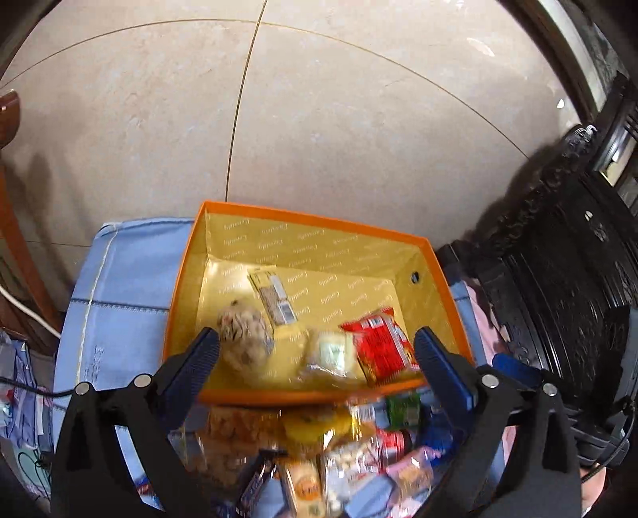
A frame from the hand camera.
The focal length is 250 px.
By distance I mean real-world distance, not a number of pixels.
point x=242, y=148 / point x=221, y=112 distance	6 cm
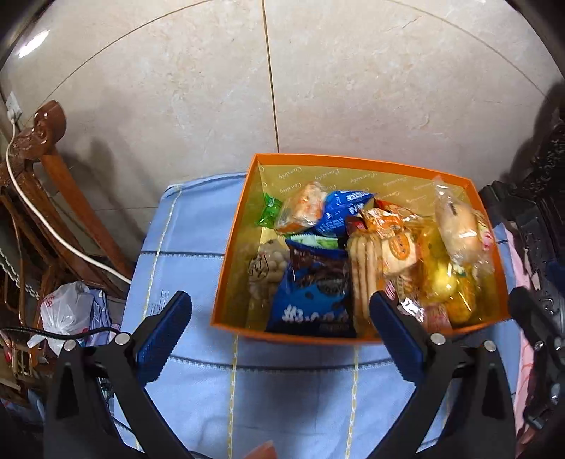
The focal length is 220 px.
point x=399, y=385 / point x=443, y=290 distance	16 cm
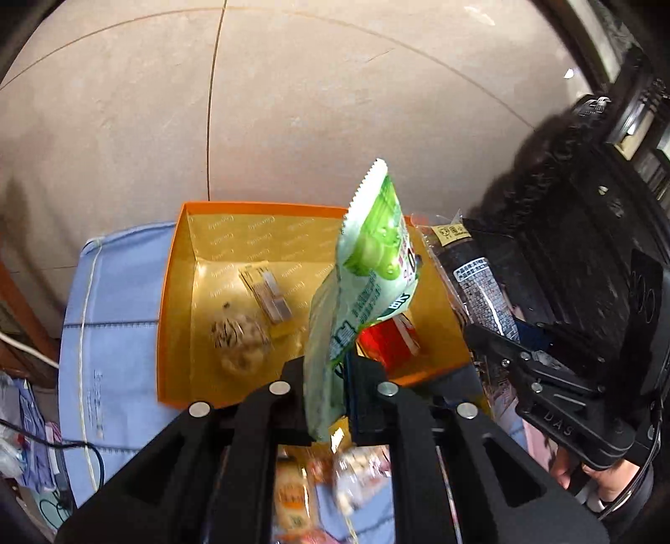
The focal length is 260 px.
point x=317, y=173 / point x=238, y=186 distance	11 cm
